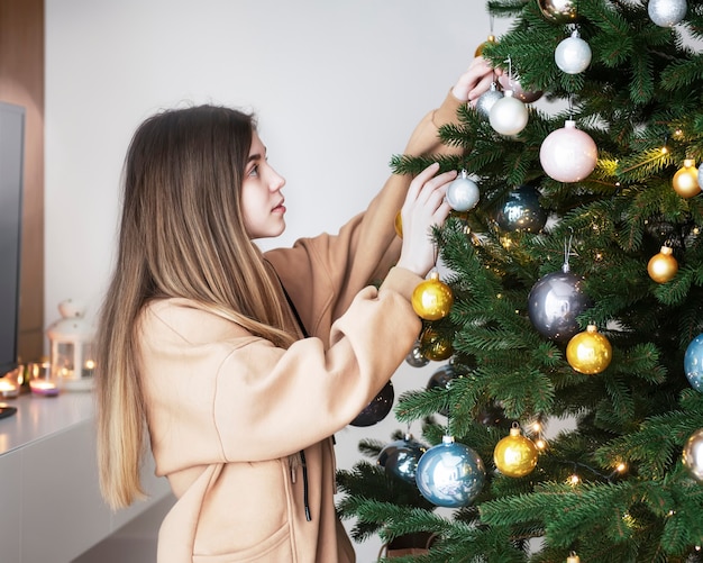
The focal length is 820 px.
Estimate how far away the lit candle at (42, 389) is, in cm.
247.9
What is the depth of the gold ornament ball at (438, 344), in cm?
115.4
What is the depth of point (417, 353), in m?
1.409
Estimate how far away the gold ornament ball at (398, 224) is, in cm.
119.2
